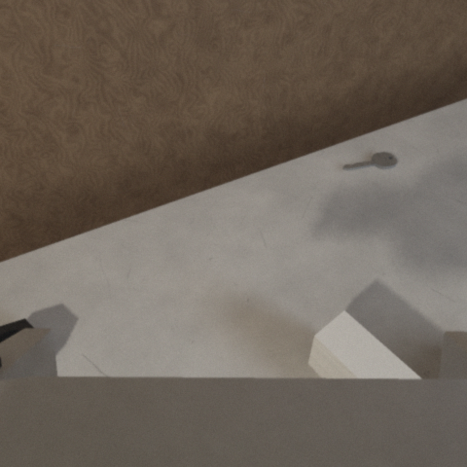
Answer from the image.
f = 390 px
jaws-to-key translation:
right: 12 cm, up: 5 cm and forward: 27 cm
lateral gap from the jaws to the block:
right: 5 cm
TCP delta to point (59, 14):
left: 19 cm, up: 19 cm and forward: 32 cm
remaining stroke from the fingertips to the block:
9 cm
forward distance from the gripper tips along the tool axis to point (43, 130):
37 cm
